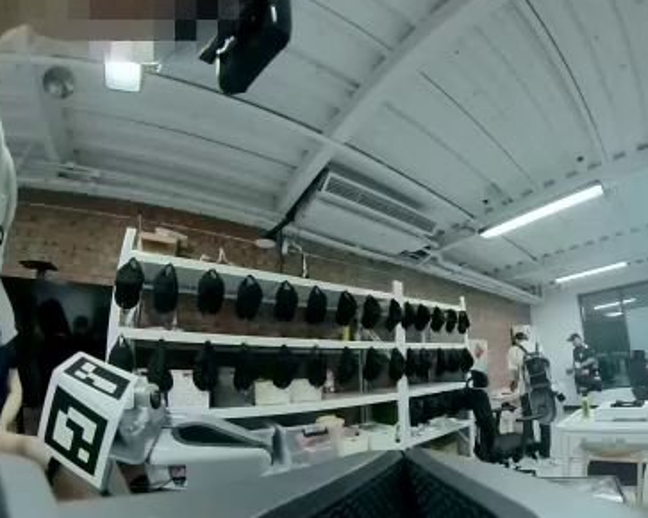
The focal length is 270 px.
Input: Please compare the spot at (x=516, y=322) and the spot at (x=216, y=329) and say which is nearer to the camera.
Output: spot at (x=216, y=329)
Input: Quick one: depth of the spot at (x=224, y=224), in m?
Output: 2.47
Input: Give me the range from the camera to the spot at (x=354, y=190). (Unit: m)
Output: 2.20
